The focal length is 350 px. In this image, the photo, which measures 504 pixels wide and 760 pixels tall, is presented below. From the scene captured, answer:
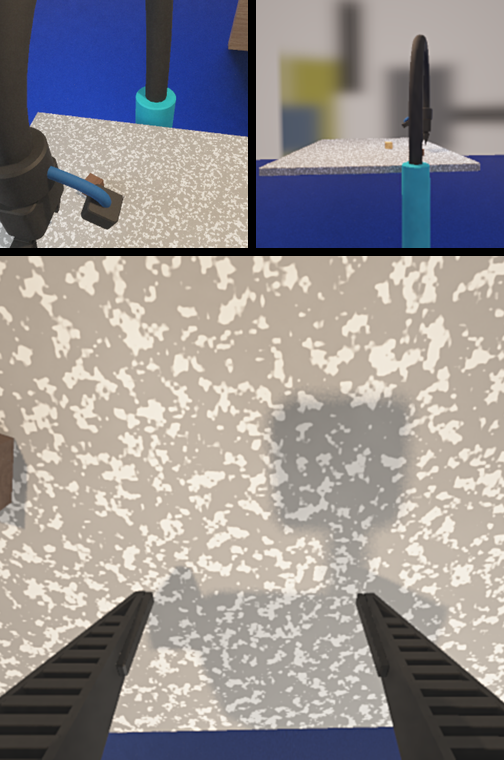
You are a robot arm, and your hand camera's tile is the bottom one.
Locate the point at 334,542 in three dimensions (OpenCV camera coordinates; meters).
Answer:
(0.035, 0.014, 0.147)

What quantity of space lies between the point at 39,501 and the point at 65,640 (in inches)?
3.04

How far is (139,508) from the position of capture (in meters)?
0.143

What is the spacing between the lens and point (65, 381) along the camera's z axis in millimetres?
121

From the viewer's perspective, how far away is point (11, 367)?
119 millimetres

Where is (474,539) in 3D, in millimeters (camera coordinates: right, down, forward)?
(94, 13, 145)

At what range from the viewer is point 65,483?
0.138m

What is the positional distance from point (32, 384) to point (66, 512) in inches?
1.93

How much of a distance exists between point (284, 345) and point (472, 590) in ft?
0.441

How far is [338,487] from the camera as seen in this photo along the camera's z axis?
136mm

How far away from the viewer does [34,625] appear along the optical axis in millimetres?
174

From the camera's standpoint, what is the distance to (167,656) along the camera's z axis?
182 mm

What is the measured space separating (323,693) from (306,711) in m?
0.018

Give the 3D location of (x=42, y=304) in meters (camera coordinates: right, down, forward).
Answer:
(-0.064, -0.062, 0.110)

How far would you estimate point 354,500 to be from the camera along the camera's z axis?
0.138 m

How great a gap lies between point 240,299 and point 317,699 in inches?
7.72

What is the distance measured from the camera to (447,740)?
0.222 ft
